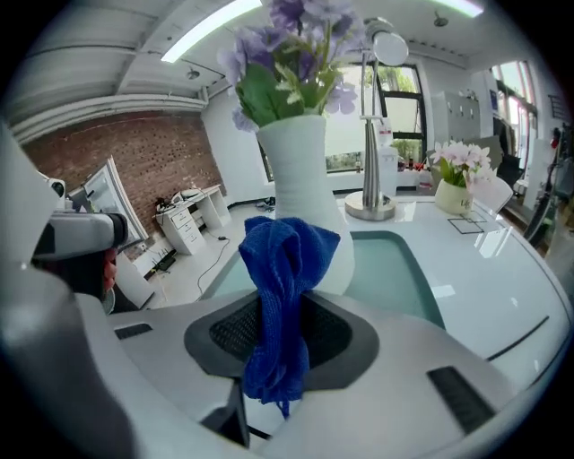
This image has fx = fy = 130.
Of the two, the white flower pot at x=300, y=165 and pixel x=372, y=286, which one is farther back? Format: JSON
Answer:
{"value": "pixel x=372, y=286"}
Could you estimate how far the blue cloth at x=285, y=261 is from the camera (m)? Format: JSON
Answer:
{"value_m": 0.085}
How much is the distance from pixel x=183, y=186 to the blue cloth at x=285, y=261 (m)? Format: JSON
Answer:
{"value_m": 3.068}
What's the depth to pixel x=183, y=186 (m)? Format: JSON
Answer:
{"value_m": 2.271}
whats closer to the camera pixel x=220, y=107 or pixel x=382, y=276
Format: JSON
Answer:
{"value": "pixel x=382, y=276"}
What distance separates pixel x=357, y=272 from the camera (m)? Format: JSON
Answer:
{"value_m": 0.199}
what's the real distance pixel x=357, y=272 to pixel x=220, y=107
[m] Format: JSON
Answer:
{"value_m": 3.757}
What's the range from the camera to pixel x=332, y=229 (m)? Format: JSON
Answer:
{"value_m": 0.116}
